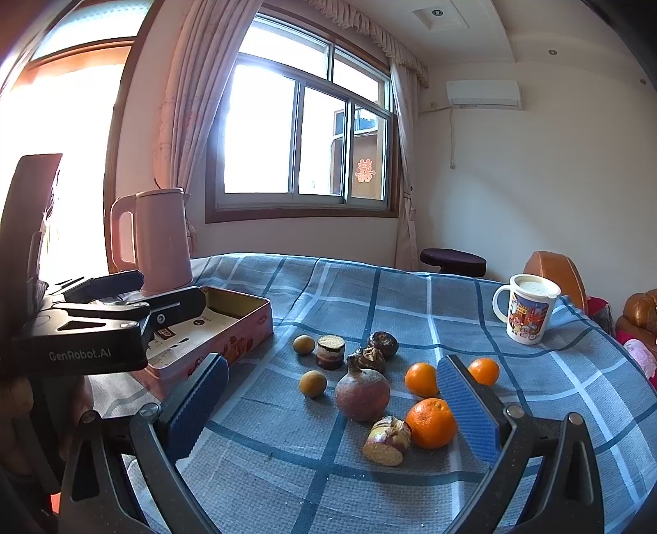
Question: Where along the depth axis is pixel 221,236, counting from the camera (m)? Round it. Use a full sentence.
Answer: As far as I can tell, pixel 221,236 is 1.2 metres from the camera.

Question: Give me the direct distance from pixel 409,279 to pixel 272,83. I need it in m. Round it. Use a full sentence.
Answer: Taking depth into account, pixel 409,279 and pixel 272,83 are 1.6 metres apart.

Question: I'd like to know which is nearer the camera: pixel 409,279 or pixel 496,270. Use a full sentence.
Answer: Between pixel 409,279 and pixel 496,270, the one more in the foreground is pixel 409,279.

Question: Pixel 272,83 is how far from the camera (m)? Round it. Use a full sentence.
Answer: Measured from the camera, pixel 272,83 is 1.2 metres away.

Question: does pixel 255,125 exceed 3 metres in distance from the camera
Answer: nope

Question: Is pixel 313,494 further back in the scene than pixel 155,243?
Answer: nope

